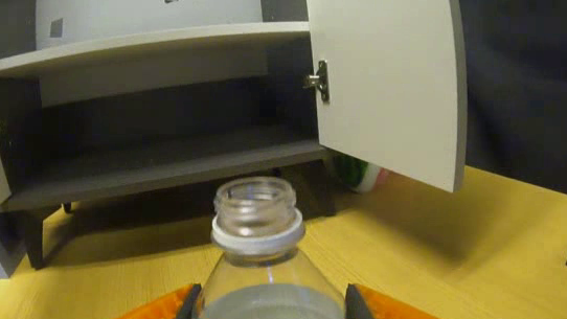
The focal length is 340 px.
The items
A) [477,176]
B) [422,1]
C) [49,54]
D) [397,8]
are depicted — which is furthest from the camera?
[477,176]

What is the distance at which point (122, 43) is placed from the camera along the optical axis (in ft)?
1.10

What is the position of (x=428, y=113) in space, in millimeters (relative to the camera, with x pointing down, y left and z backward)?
(-44, -126, -269)

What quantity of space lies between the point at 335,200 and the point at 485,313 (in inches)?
13.59

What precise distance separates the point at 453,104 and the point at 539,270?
0.932 feet

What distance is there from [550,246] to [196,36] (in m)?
0.57

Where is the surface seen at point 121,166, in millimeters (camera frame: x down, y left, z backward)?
(14, 241, -458)

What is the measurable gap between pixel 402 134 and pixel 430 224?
231 mm

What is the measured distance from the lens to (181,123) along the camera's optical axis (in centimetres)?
64.2

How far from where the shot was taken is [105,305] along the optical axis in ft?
1.03

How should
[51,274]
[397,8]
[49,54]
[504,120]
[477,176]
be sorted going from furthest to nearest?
[504,120] > [477,176] > [51,274] > [49,54] > [397,8]

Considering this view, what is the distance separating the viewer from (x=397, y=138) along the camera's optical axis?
1.047 feet

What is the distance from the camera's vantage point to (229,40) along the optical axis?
439 mm

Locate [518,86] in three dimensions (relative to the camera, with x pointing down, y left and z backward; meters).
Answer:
(-0.232, -0.686, -0.778)

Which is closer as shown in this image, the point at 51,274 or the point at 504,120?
the point at 51,274

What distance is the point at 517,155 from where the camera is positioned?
0.83 meters

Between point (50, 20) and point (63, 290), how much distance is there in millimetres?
561

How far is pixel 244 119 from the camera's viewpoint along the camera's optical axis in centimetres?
69.3

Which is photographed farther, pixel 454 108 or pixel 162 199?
pixel 162 199

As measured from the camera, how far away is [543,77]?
0.77 metres

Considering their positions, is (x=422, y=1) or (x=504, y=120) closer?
(x=422, y=1)

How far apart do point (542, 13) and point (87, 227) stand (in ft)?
4.40

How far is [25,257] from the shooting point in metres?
0.39
